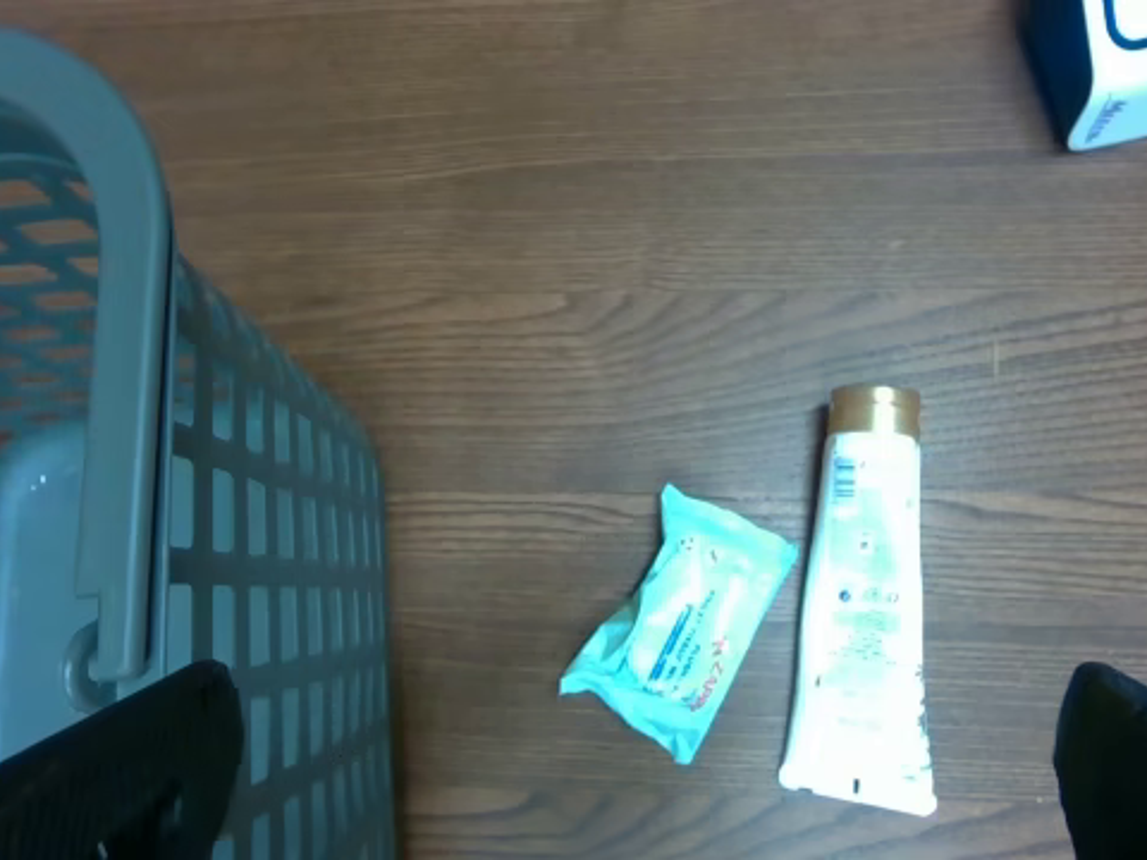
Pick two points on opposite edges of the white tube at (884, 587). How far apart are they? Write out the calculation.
True size ≈ 21.1 cm
Endpoints: (856, 802), (910, 392)
Size in the image = sqrt((910 - 856)^2 + (802 - 392)^2) = 414 px
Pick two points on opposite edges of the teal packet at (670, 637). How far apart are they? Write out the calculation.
True size ≈ 12.3 cm
Endpoints: (626, 720), (737, 514)
Size in the image = sqrt((737 - 626)^2 + (720 - 514)^2) = 234 px
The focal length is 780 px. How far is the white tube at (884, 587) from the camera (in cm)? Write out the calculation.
Depth = focal length * true size / size in the image = 780 * 21.1 / 414 = 39.8 cm
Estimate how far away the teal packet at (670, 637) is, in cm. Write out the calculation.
Depth = focal length * true size / size in the image = 780 * 12.3 / 234 = 41.0 cm
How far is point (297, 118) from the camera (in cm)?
51.4
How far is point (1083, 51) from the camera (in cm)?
42.7
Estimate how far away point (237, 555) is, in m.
0.250
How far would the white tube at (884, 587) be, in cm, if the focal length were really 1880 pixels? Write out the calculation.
Depth = focal length * true size / size in the image = 1880 * 21.1 / 414 = 95.8 cm
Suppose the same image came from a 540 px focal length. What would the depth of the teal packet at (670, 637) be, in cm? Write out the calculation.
Depth = focal length * true size / size in the image = 540 * 12.3 / 234 = 28.4 cm
